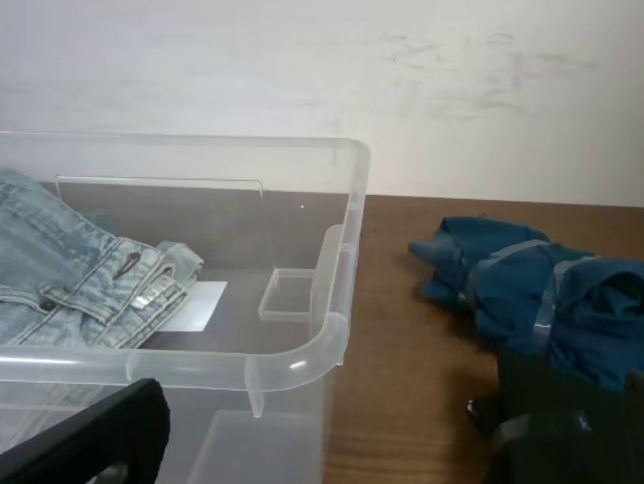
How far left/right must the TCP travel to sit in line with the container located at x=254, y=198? left 114 millimetres
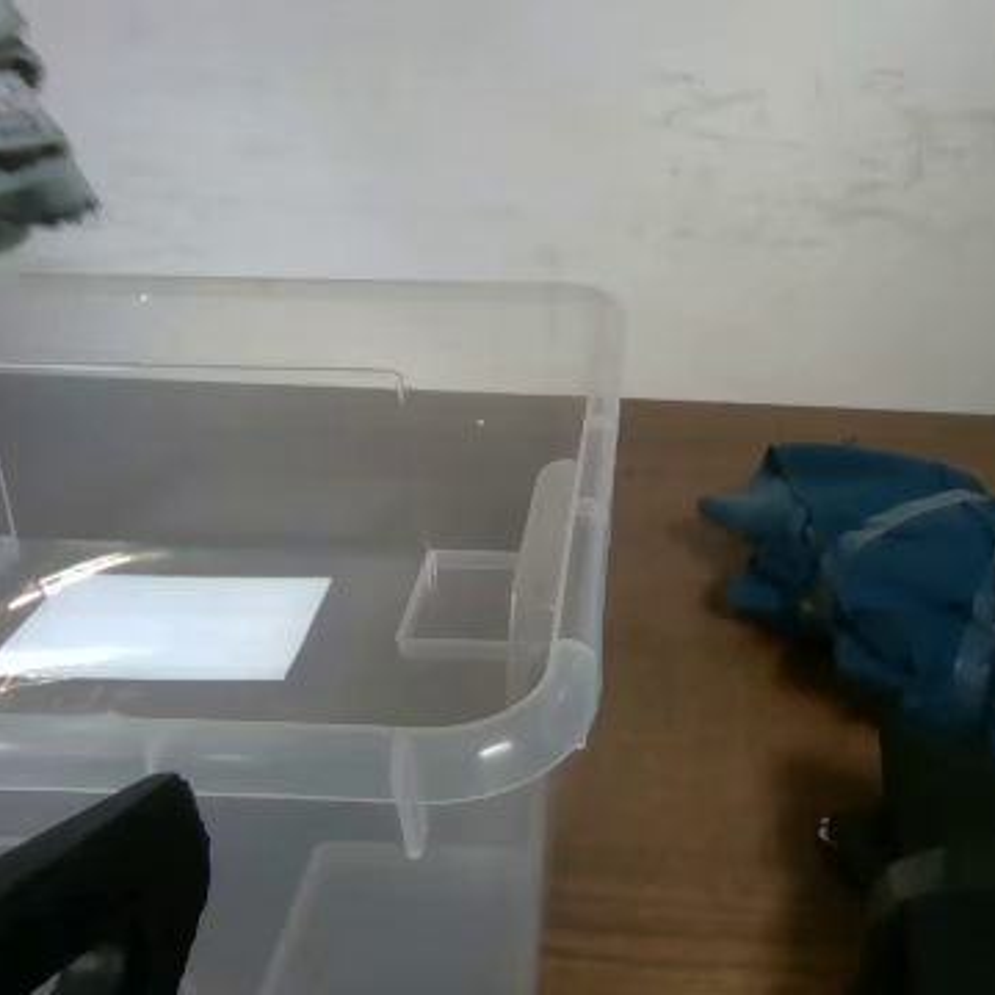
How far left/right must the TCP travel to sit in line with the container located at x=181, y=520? left 222 millimetres
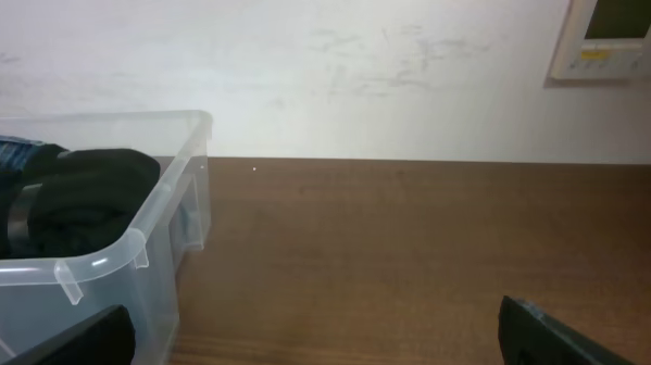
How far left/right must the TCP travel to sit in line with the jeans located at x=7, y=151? left 317 millimetres
